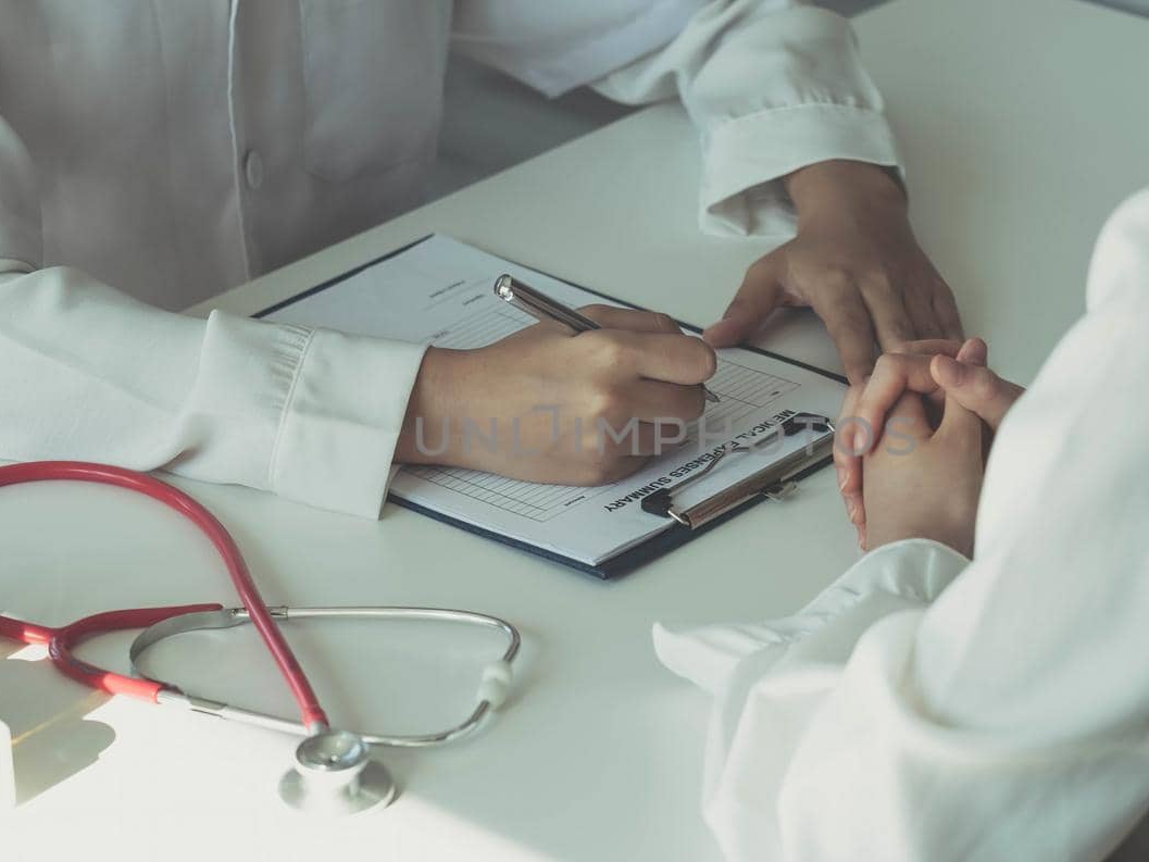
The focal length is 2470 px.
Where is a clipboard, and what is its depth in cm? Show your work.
Location: (661, 501)
Endpoints: (259, 313), (786, 496)
Span in pixels = √((786 − 259)² + (496 − 313)²) = 558 px
Real span ≈ 26.3 cm
Depth = focal length × real span ÷ span in pixels = 2470 × 26.3 ÷ 558 = 116.4 cm
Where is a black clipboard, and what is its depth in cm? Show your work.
Location: (539, 551)
Endpoints: (262, 311), (737, 515)
Span in pixels = √((737 − 262)² + (515 − 311)²) = 517 px
Real span ≈ 23.7 cm
Depth = focal length × real span ÷ span in pixels = 2470 × 23.7 ÷ 517 = 113.2 cm
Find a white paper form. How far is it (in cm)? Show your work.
Location: (532, 508)
Endpoints: (287, 304), (751, 472)
Span in pixels = √((751 − 287)² + (472 − 304)²) = 493 px
Real span ≈ 25.1 cm
Depth = focal length × real span ÷ span in pixels = 2470 × 25.1 ÷ 493 = 125.8 cm
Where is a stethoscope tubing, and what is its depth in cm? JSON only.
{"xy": [110, 617], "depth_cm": 107.8}
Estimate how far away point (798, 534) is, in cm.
115.6
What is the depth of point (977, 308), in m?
1.35
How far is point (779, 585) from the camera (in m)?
1.12
